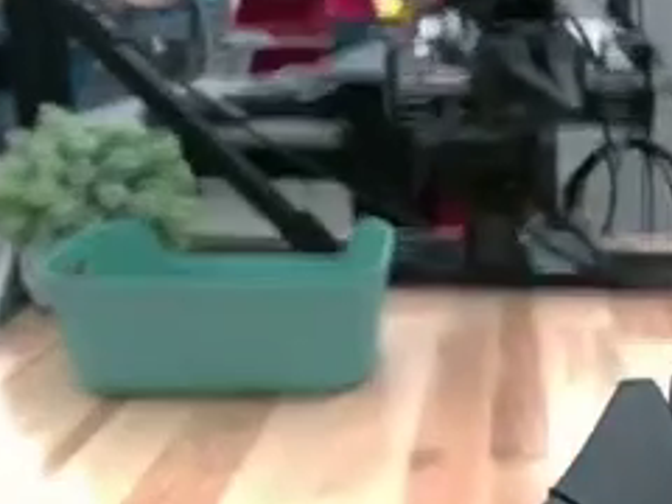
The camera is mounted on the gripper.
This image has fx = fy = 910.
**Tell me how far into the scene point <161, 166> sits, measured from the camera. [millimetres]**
About 740 mm

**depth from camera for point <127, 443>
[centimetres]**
About 54.2 cm

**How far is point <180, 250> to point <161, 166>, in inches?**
About 2.6 in

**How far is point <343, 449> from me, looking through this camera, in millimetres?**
About 514 mm

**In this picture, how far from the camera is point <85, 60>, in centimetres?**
About 77.9 cm

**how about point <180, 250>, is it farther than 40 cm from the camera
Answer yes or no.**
Yes

